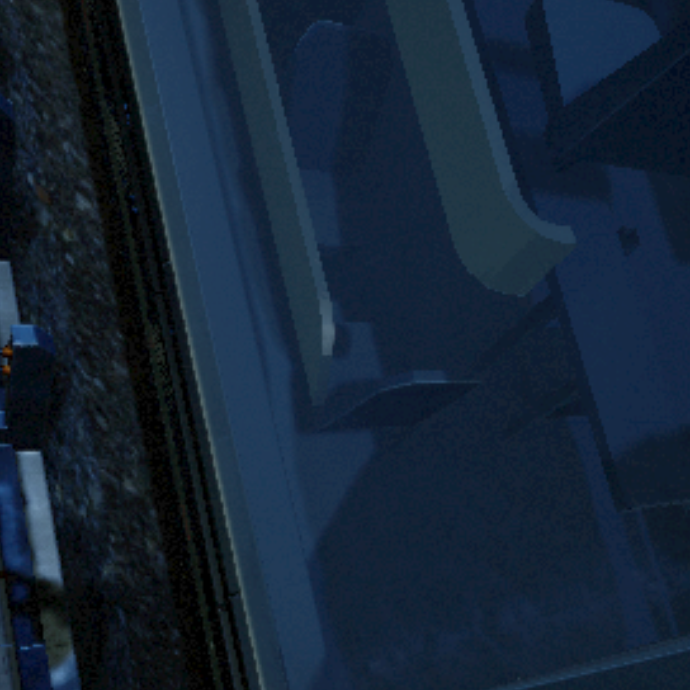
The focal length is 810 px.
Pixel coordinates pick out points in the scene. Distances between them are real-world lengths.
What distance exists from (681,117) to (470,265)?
626 mm

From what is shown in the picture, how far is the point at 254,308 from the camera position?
420 cm

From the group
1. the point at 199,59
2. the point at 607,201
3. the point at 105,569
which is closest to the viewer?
the point at 607,201

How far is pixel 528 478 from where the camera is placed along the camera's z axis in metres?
4.34

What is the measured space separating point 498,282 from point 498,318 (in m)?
2.73

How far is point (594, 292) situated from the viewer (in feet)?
7.86

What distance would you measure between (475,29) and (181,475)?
222cm

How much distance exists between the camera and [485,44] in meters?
2.70

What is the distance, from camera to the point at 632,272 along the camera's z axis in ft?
9.08

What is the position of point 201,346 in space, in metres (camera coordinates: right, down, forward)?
(-0.56, 0.04, 3.48)

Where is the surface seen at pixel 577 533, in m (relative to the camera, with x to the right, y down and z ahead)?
(1.29, 1.04, 4.29)

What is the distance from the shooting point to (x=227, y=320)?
3213 millimetres

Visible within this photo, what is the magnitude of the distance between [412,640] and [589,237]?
2.09 meters

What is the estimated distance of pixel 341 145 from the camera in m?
4.21

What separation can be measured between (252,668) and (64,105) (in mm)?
5252

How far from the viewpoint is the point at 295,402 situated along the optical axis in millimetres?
4028

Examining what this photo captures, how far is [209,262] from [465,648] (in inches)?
82.1

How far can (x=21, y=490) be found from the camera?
4.66 metres

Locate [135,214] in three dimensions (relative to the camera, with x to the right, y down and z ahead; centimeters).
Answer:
(-95, -56, 422)

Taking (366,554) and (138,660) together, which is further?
(138,660)

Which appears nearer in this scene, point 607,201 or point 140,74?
point 607,201

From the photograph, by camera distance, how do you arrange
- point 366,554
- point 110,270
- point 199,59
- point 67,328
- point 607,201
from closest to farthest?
point 607,201
point 366,554
point 199,59
point 67,328
point 110,270

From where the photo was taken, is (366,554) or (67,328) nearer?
(366,554)
